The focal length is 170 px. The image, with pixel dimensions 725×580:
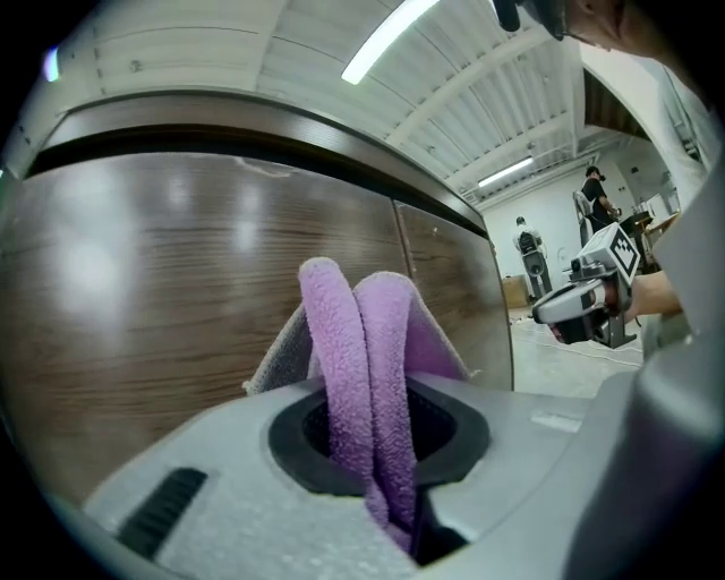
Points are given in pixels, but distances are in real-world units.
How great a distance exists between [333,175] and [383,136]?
9.420ft

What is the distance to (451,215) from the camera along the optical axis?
0.914 ft

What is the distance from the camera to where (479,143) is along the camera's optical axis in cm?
210.6

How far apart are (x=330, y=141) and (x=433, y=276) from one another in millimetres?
177

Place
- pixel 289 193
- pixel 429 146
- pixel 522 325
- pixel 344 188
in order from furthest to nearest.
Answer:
1. pixel 429 146
2. pixel 522 325
3. pixel 344 188
4. pixel 289 193

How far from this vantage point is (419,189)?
0.208 m

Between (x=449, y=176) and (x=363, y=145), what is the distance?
13.148ft

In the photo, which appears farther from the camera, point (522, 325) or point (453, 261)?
point (522, 325)

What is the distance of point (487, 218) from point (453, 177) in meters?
1.650

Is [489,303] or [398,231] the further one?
[489,303]

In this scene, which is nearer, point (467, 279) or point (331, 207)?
point (331, 207)

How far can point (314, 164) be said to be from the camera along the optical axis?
0.430 feet

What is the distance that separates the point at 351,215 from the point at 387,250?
0.044 metres

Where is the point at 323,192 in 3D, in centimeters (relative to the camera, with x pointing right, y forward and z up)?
(-3.5, 12.3, 7.5)

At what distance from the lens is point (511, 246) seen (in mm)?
3393

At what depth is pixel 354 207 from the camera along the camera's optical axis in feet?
0.451

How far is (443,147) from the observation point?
229.1 cm

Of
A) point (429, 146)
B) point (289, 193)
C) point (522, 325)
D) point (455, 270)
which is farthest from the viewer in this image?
point (429, 146)

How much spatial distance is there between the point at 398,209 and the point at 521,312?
349.2cm

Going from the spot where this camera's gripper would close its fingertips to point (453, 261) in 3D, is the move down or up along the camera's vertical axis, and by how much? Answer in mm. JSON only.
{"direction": "up", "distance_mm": 90}

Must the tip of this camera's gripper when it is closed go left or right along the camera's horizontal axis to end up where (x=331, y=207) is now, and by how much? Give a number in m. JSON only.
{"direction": "left", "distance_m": 0.036}

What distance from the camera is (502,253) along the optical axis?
3.575 meters

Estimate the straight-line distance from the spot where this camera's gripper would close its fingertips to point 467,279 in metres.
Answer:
0.208

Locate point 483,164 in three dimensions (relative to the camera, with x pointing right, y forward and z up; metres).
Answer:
(2.185, 2.459, 2.326)

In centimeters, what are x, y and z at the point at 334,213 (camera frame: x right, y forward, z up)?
(-2.5, 12.5, 5.7)

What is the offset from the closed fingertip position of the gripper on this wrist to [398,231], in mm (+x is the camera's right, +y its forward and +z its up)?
(22, 55, 109)

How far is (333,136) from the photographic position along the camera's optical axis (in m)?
0.136
